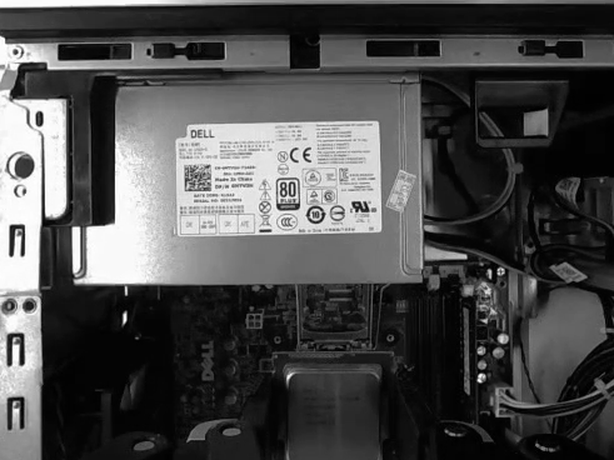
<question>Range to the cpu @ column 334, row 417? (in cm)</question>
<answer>~14.5 centimetres</answer>
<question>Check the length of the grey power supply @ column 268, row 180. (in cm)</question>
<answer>~11.6 centimetres</answer>
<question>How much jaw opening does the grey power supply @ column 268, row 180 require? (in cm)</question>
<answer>~7.8 centimetres</answer>
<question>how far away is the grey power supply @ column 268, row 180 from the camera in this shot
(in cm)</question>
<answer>~18.8 centimetres</answer>
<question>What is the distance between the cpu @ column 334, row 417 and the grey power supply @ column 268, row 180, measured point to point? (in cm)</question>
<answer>~8.6 centimetres</answer>
